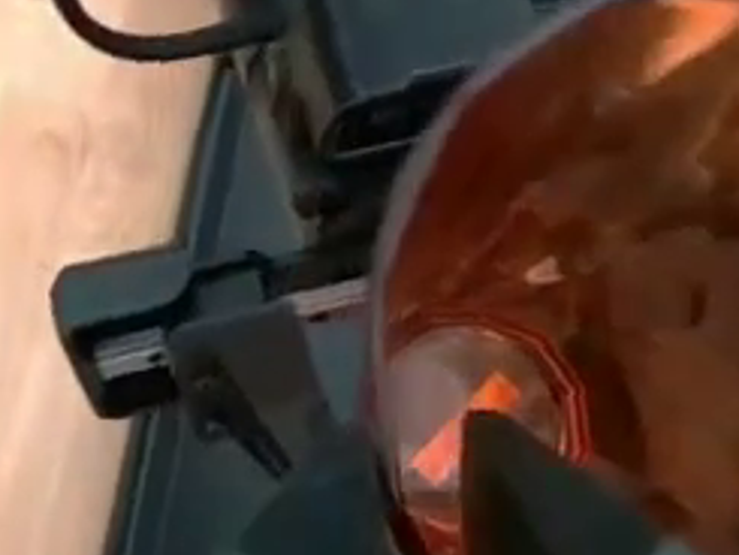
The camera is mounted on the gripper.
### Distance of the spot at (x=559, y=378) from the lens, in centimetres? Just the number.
18.1

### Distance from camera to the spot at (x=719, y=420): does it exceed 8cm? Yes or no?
Yes

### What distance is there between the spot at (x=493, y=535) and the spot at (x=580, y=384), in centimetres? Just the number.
9.8

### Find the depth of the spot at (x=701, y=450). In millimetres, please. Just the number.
159

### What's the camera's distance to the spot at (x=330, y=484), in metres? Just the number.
0.085

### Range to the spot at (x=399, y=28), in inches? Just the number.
8.1

